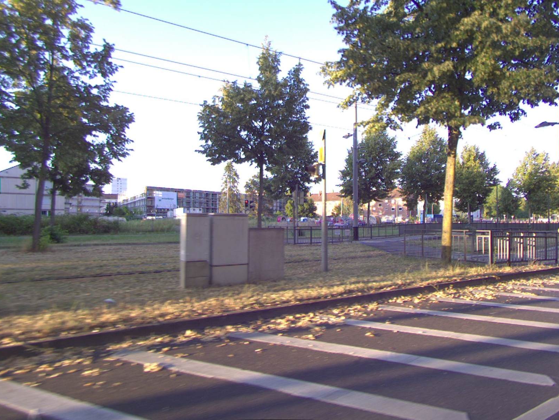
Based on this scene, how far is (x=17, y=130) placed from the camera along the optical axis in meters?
14.1

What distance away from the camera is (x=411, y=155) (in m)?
44.0

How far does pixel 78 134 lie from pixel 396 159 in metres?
29.1

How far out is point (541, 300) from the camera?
6071mm

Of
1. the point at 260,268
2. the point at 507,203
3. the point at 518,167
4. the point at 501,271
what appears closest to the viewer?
the point at 260,268

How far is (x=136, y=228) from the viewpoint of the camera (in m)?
37.2

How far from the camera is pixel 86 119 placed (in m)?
13.8

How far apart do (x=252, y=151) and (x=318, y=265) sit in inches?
398

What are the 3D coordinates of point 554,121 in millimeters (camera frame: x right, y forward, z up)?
(10375, 13036, 3210)

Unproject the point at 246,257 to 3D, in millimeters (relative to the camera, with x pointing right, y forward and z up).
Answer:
(-682, 7001, -932)

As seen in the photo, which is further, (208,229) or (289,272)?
(289,272)

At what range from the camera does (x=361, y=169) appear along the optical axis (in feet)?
127

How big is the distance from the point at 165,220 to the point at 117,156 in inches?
995

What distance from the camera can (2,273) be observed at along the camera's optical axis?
25.5 feet

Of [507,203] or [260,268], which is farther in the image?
[507,203]

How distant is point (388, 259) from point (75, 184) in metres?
23.1

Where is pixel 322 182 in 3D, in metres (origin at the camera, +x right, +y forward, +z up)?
(1.12, 8.90, 0.67)

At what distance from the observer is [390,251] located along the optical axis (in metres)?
12.5

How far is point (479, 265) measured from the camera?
8715 mm

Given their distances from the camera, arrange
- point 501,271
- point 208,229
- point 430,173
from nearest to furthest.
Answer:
point 208,229 → point 501,271 → point 430,173

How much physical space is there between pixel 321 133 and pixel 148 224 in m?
33.0

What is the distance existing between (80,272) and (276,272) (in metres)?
4.57

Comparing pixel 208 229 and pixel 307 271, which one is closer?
pixel 208 229
